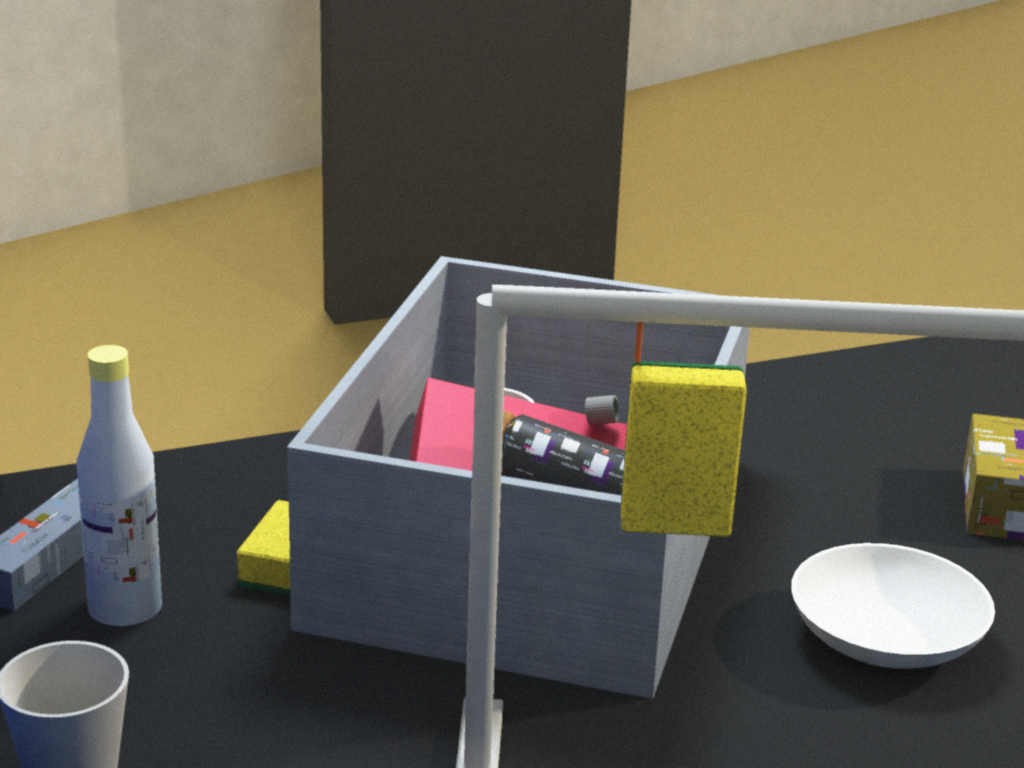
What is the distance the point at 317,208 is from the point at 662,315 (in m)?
3.235

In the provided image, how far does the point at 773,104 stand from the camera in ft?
16.932

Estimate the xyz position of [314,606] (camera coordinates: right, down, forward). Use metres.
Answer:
(-0.159, 0.179, 1.518)

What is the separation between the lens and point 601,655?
1464 millimetres

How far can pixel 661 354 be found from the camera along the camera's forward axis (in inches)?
69.92

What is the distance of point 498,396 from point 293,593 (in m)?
0.371

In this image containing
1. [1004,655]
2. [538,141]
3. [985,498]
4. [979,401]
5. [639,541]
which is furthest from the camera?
[538,141]

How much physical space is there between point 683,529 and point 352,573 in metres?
0.353

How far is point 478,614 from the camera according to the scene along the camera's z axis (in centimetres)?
130.3

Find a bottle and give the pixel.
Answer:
[117, 500]

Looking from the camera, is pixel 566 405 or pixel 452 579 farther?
pixel 566 405

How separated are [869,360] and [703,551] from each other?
46.0 centimetres

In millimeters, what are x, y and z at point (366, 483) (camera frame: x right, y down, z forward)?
(-112, 77, 1454)

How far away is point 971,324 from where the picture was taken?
3.901ft

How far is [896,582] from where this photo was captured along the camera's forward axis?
63.09 inches

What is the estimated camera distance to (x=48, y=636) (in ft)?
4.974

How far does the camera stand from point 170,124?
4289 millimetres

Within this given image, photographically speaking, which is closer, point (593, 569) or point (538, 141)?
point (593, 569)

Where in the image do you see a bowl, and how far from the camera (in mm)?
[892,605], 1591 mm
